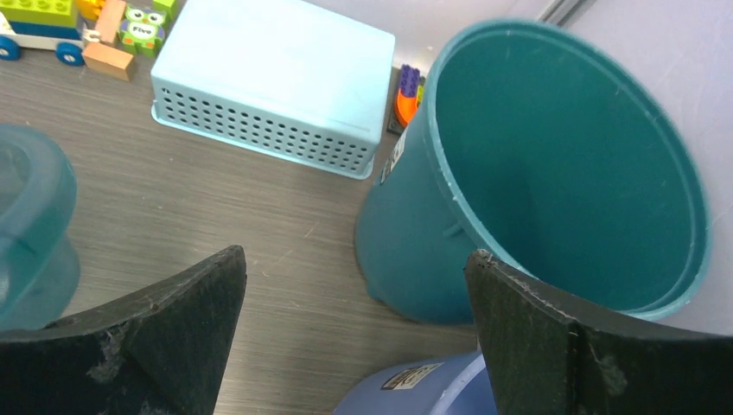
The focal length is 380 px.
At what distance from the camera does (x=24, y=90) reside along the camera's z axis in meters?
0.431

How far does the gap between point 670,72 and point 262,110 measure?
421mm

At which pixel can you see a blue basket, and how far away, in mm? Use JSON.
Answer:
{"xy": [277, 79], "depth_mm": 441}

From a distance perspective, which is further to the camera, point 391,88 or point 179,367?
point 391,88

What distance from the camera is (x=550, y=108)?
0.362 meters

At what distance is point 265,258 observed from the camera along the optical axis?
1.456ft

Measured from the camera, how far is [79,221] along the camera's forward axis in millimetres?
398

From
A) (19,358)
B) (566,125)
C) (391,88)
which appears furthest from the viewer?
(391,88)

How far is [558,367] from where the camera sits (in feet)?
0.264

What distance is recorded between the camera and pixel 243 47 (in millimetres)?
443

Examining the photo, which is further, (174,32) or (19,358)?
(174,32)

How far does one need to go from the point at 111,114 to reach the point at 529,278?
20.16 inches

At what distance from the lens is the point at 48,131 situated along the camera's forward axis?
0.422 metres

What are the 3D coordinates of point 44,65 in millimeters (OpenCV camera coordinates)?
(-385, -178, 448)

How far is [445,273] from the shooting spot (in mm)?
286

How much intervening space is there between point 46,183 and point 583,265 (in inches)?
16.66

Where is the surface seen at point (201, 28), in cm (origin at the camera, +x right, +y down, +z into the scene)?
(-18.8, -21.6, 43.4)

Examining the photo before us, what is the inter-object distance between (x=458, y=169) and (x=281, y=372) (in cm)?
30.5
